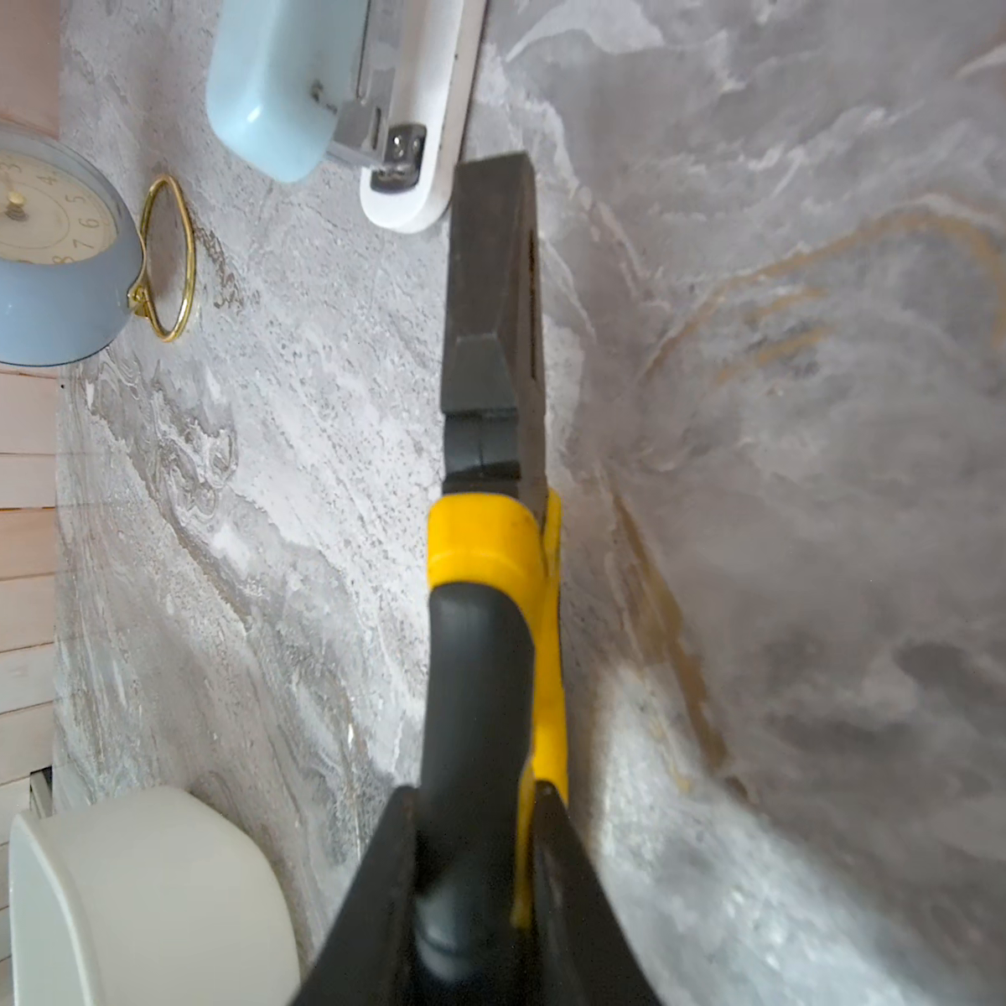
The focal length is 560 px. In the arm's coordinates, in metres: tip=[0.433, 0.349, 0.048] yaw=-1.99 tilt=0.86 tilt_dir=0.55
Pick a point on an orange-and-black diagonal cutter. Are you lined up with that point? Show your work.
Orange-and-black diagonal cutter: at (478, 916)
Going straight down, the gripper lands at: (582, 757)
Offset right in the picture ≈ 0.019 m (measured parallel to the ground, though from here the point appears left of the landing spot)
Offset up in the picture ≈ 0.005 m (measured parallel to the ground, though from here the point appears below the landing spot)
Picture right, in the arm's axes = (cos(yaw), sin(yaw)) = (cos(-1.99), sin(-1.99)) = (-0.407, -0.913)
Picture up, in the arm's axes = (-sin(yaw), cos(yaw)) = (0.913, -0.407)
Move = offset right * picture right + offset up * picture up = 0.019 * (-0.407, -0.913) + 0.005 * (0.913, -0.407) = (-0.003, -0.019) m
New position = tip + move = (0.433, 0.349) + (-0.003, -0.019) = (0.430, 0.330) m
Distance to move = sqrt((-0.003)^2 + (-0.019)^2) = 0.019 m
Lined up (within 0.02 m)? 0.019 < 0.02, so yes
